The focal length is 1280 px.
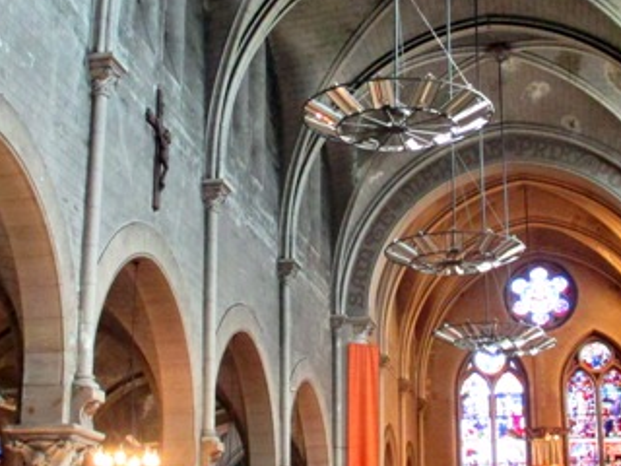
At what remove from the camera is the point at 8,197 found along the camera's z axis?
1492 centimetres

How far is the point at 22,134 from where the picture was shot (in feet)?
47.4

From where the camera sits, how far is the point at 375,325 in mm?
31995

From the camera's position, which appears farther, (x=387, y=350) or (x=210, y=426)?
(x=387, y=350)

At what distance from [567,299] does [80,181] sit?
29620 millimetres

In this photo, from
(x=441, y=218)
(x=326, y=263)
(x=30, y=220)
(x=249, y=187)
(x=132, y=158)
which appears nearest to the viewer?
(x=30, y=220)

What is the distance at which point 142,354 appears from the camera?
2214 centimetres

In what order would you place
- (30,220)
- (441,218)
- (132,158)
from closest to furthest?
(30,220), (132,158), (441,218)

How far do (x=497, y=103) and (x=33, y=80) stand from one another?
735 inches

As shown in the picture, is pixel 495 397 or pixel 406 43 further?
pixel 495 397

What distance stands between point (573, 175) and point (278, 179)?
937 centimetres

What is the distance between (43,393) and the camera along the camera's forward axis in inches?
604

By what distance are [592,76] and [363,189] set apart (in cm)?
623

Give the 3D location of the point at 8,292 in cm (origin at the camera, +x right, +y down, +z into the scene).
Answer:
(-479, 94, 2026)

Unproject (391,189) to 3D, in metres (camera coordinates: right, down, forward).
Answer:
(2.03, -1.10, 32.08)

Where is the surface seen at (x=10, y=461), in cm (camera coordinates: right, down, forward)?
(-637, 484, 2723)

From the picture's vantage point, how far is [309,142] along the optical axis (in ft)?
89.7

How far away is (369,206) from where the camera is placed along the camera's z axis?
32.1 metres

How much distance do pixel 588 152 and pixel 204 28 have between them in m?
13.1

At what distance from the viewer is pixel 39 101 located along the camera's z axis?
49.4 feet

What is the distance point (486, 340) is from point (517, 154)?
752 cm

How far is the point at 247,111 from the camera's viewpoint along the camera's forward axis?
2484cm

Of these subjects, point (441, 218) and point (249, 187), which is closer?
point (249, 187)
